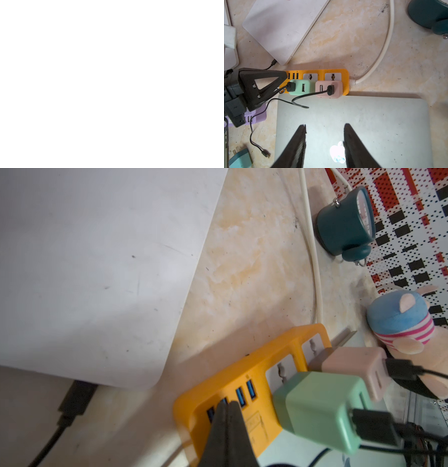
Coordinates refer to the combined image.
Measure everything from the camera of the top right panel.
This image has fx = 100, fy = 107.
Input: Tell me the gap between the fingertips and the orange power strip seen at column 345, row 73. Answer in cm. Answer in JSON.
Output: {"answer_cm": 12.6}
Input: Along the approach direction, how far must the gripper still advance to reach the mint-green charger seen at column 297, row 89 in cm? Answer in JSON.
Output: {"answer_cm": 8.3}
Input: The pink charger seen at column 336, row 90 or the silver laptop seen at column 373, row 115: which one is nearer the fingertips? Answer in JSON.
Output: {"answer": "pink charger"}
Input: How far left or right of the fingertips is the mint-green charger seen at column 297, row 89 in cm? Answer in JSON. Use signs: + is right.
Output: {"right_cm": -4.5}
